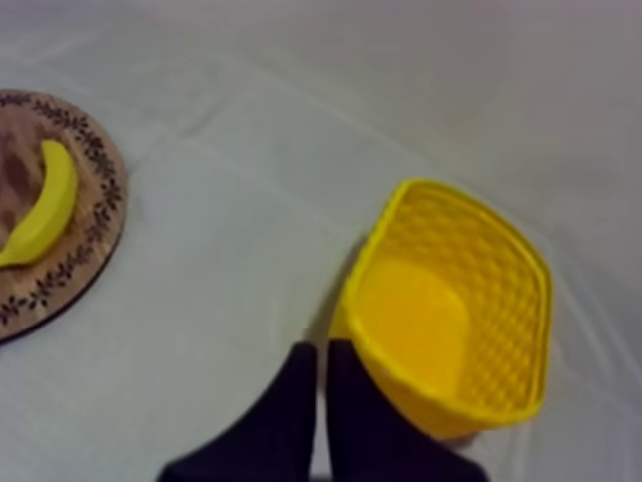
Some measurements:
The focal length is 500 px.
The depth of the surface at [390, 289] is 0.486 m.
Relative to the camera, the surface at [377, 333] sits at a depth of 0.448 m.
The distance between the lens and the surface at [223, 260] is 0.441 m.
